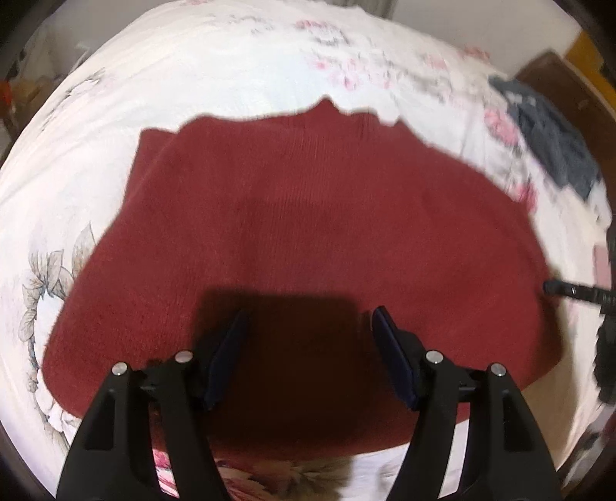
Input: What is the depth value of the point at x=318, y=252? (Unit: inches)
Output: Approximately 6.4 inches.
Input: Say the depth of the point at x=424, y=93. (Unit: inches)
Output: 14.1 inches.
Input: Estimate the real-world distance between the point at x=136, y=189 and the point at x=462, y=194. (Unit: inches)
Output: It's about 13.1 inches.
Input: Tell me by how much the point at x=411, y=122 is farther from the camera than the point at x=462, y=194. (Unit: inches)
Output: Roughly 2.2 inches.
